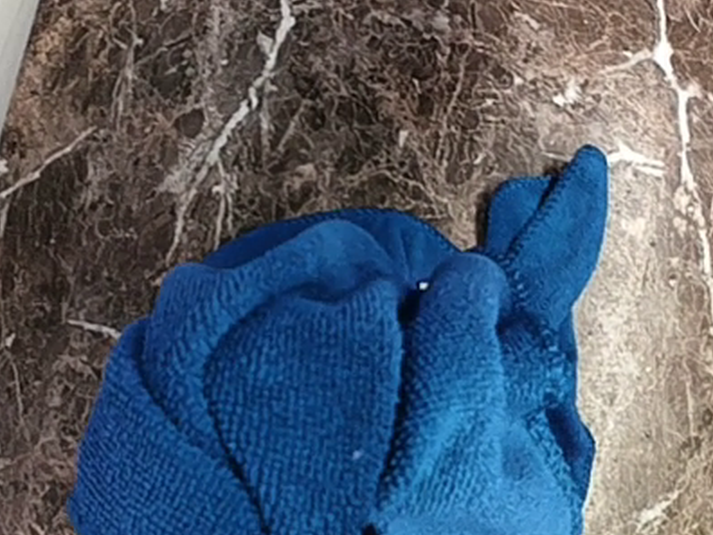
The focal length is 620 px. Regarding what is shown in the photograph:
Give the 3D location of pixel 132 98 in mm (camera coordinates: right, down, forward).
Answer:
(-122, -92, 313)

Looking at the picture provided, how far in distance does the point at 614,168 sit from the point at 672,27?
100 millimetres

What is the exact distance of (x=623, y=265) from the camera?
30.5 centimetres

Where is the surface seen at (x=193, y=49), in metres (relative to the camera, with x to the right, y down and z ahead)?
(-0.088, -0.119, 0.315)

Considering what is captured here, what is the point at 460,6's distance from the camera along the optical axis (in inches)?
12.41

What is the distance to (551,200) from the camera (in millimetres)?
294

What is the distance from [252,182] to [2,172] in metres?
0.15

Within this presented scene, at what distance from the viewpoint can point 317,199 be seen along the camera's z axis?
0.31 metres

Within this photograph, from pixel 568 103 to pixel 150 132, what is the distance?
0.23 m

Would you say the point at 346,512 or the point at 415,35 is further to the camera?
the point at 415,35

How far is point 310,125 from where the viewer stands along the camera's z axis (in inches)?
12.25

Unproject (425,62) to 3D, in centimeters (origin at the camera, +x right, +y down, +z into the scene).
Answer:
(3.8, -10.8, 31.3)

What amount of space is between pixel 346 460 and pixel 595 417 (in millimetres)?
260

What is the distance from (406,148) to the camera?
31.0 centimetres

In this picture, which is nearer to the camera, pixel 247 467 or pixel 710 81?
pixel 247 467

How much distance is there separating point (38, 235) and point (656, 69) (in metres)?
0.36

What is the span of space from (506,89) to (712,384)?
0.649 feet

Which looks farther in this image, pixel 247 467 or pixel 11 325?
pixel 11 325

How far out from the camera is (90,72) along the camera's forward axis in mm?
314

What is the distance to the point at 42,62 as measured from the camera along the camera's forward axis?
316 mm

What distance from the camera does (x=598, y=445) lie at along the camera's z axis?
11.74 inches
